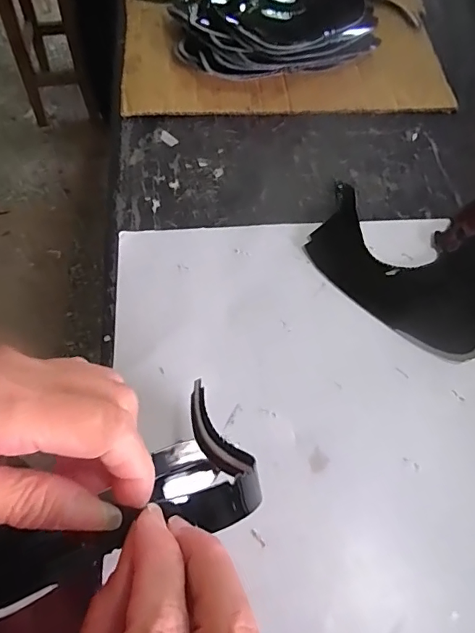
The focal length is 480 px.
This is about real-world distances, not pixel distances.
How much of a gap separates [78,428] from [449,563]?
0.284 meters

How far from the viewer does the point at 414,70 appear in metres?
0.608

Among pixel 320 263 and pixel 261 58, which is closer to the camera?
pixel 320 263

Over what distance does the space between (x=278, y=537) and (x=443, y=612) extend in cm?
10.9

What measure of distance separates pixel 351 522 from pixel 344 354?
0.126 m

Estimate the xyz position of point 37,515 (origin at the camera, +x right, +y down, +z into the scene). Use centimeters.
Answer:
(-7.0, 6.9, 16.6)

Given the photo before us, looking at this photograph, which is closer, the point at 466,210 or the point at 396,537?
the point at 396,537

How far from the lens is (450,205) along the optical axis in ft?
1.627

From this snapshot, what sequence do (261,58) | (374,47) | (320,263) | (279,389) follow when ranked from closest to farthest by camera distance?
(279,389) < (320,263) < (261,58) < (374,47)

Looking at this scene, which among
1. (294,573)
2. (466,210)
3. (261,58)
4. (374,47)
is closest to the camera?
(294,573)

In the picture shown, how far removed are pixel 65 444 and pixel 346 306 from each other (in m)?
0.309

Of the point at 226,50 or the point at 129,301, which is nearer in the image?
the point at 129,301

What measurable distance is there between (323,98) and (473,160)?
18.0cm

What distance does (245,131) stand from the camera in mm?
544

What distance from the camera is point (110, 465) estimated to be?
169 millimetres

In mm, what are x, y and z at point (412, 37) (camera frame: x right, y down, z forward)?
(232, -370, 653)

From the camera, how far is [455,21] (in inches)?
27.14

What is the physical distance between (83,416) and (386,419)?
0.272 meters

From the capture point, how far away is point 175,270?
43.4 cm

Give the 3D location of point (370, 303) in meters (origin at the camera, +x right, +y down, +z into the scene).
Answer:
(0.114, -0.011, 0.427)

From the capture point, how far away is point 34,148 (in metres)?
1.717

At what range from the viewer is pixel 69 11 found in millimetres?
1470

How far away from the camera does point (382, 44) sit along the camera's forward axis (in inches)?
24.62
